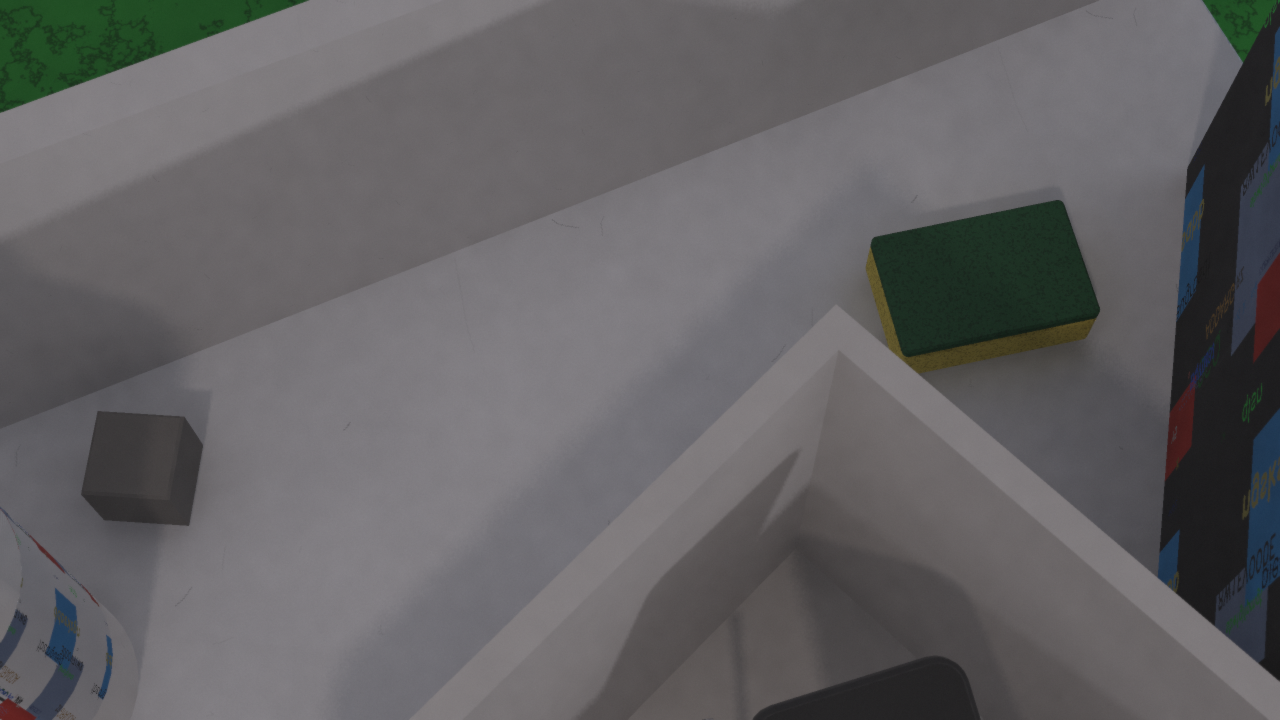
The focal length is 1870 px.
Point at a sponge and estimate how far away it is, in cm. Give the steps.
Location: (982, 287)
Endpoints: (877, 309), (1084, 266)
Span in pixels = √((1084 − 877)² + (309 − 266)²) = 211 px
Actual span ≈ 9.3 cm
Distance from the camera = focal length × actual span ÷ span in pixels = 1870 × 9.3 ÷ 211 = 82.4 cm
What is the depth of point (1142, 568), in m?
0.573
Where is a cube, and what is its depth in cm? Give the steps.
Location: (142, 468)
Endpoints: (87, 464), (197, 471)
Span in pixels = √((197 − 87)² + (471 − 464)²) = 110 px
Actual span ≈ 4.7 cm
Distance from the camera = focal length × actual span ÷ span in pixels = 1870 × 4.7 ÷ 110 = 79.9 cm
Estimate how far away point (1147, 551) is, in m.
0.803
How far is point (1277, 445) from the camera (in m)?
0.640
